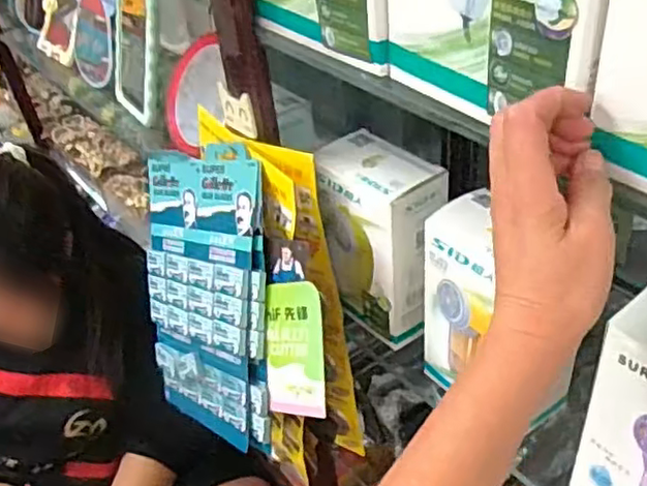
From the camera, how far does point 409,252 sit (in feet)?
2.051

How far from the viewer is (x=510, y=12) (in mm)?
381

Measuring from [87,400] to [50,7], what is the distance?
2.617ft

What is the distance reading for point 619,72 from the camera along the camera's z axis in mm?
346

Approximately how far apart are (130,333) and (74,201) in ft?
0.806

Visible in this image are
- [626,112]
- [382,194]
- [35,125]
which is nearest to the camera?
[626,112]

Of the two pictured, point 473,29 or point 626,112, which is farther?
point 473,29

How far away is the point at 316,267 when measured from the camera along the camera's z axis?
685 millimetres

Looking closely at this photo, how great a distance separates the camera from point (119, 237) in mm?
1115

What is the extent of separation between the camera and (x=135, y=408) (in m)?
1.173

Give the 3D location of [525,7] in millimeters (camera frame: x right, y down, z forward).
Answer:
(106, -122, 371)

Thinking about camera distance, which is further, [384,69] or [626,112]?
[384,69]

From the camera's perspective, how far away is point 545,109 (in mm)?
346

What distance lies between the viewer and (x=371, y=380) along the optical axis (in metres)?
0.923

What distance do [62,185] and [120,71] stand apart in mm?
287

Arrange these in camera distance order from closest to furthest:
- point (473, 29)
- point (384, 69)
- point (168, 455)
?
1. point (473, 29)
2. point (384, 69)
3. point (168, 455)

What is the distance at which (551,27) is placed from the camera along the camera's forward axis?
0.363m

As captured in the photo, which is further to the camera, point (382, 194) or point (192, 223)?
point (192, 223)

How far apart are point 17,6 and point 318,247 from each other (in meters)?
1.257

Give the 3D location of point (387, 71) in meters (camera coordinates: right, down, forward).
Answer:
(0.045, -0.121, 0.503)

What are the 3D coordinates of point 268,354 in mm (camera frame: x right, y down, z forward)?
(-52, 105, 640)

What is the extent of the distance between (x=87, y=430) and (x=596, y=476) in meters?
0.909

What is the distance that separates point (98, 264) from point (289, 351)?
568 millimetres
